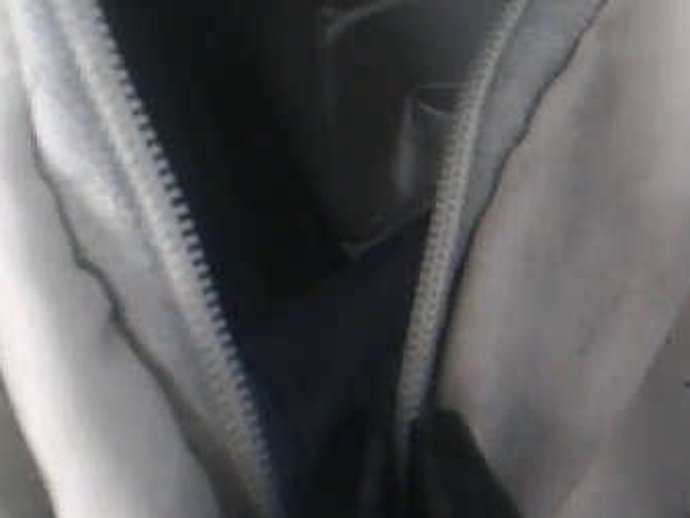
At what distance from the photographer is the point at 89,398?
10.0cm

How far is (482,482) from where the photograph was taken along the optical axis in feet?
0.320

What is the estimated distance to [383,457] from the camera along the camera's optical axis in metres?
0.104

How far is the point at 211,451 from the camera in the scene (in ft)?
0.337

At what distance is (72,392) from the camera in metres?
0.100

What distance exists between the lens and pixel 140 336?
0.335ft

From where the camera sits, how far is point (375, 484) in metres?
0.098

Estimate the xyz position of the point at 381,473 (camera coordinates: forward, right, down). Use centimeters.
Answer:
(10.1, 0.4, 2.1)

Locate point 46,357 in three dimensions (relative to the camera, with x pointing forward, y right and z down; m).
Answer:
(0.100, -0.029, 0.009)

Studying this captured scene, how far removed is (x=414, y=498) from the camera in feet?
0.322

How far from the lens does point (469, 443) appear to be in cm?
10.6
